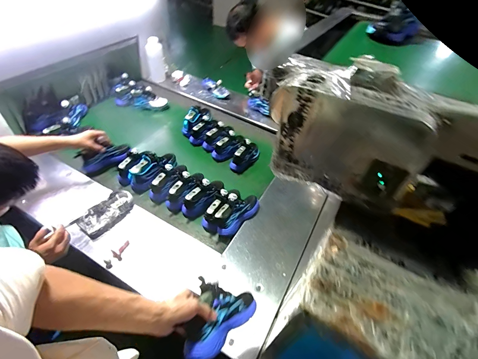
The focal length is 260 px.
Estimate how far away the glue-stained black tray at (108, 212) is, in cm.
94.1
